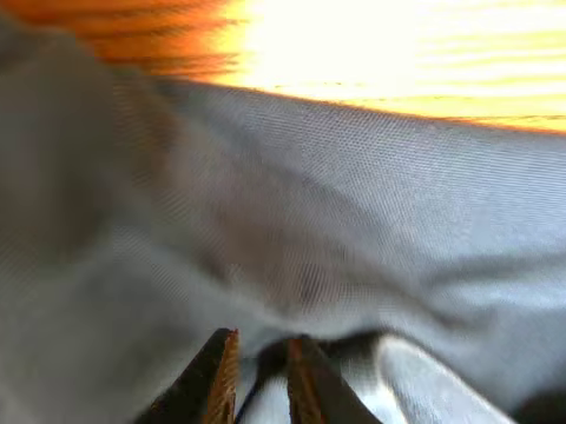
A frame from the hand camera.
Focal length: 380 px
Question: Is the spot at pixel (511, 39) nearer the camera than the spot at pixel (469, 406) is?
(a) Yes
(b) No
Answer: a

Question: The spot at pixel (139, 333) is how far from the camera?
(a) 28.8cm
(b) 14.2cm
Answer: b

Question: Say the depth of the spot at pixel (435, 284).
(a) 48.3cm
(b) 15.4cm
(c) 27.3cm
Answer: b

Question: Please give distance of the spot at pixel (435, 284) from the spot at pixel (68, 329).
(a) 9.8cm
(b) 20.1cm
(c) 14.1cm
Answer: c

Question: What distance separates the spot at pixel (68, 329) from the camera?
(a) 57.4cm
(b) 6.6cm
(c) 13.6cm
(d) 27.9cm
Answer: c

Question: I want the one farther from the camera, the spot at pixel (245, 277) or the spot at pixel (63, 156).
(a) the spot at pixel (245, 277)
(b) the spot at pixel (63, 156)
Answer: a

